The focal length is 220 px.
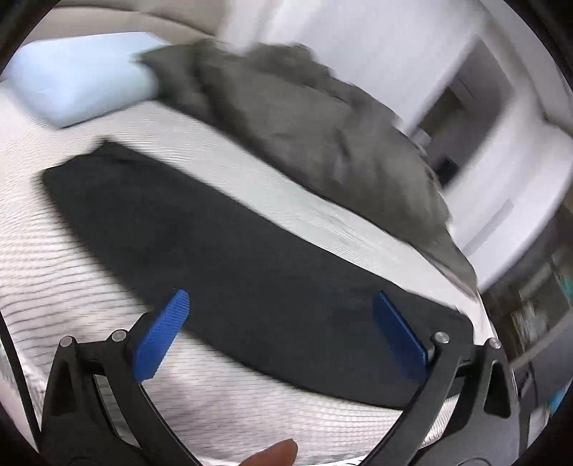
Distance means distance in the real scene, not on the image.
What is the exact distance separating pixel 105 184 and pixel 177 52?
0.567 metres

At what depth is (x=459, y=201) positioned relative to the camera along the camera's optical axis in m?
2.110

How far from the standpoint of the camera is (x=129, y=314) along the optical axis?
154 millimetres

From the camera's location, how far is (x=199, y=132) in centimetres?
51.6

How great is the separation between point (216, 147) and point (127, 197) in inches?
12.40

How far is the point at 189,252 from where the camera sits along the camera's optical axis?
24.0 centimetres

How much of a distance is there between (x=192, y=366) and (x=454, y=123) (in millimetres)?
5107

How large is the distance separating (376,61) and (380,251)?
1.751 metres

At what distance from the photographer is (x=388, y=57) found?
129.0 centimetres

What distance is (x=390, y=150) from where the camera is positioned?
0.587 m

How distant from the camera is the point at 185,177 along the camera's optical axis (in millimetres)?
321

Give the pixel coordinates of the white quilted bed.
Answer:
(64, 258)

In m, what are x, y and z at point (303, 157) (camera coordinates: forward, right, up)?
(0.577, 0.058, 0.193)

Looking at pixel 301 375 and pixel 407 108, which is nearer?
pixel 301 375

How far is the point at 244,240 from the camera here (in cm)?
30.6

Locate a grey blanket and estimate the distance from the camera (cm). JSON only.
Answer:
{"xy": [304, 118], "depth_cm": 58.6}

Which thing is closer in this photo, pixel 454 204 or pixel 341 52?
pixel 341 52

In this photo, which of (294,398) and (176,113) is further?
(176,113)

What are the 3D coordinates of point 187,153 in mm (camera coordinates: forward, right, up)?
(415, -197, 157)
